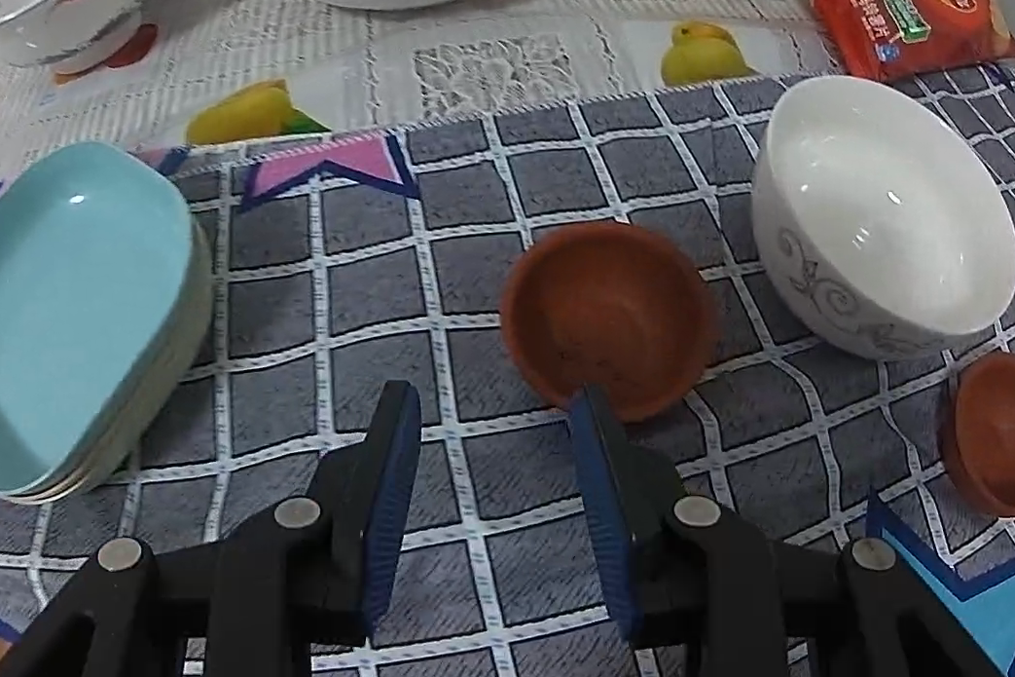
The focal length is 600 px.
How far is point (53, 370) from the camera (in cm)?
19.5
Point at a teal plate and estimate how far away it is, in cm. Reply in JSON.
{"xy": [55, 313], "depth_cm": 20.8}
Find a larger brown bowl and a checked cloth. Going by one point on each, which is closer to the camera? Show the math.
Larger brown bowl: at (604, 317), depth ≈ 20.9 cm
Checked cloth: at (407, 253), depth ≈ 23.5 cm
Depths: 20.9 < 23.5
Closer to the camera: larger brown bowl
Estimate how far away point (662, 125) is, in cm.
27.7
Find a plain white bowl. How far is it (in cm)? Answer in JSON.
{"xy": [885, 223], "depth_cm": 22.8}
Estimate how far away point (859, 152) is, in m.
0.229
